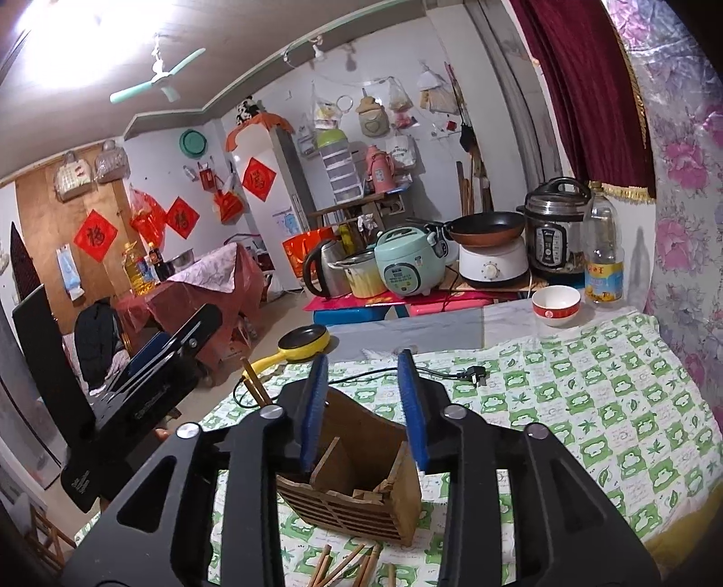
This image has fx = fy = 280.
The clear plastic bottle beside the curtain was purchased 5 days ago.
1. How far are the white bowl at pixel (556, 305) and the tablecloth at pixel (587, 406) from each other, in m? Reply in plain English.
Straight line: 0.273 metres.
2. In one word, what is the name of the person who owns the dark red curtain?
Unknown
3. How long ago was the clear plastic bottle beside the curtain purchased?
5 days ago
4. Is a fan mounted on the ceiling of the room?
Yes, it is.
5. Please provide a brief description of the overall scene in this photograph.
The photograph shows a cluttered domestic room in which a black gripper is positioned above a surface covered with a green and white patterned cloth. A brown slatted holder and several thin sticks lie near the gripper, while kitchen appliances and cookware stand further back. Red decorations and assorted bags hang on the walls.
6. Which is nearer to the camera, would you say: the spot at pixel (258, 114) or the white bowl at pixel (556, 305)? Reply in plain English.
That would be the white bowl at pixel (556, 305).
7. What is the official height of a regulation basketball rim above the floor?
10 feet (3.05 metres)
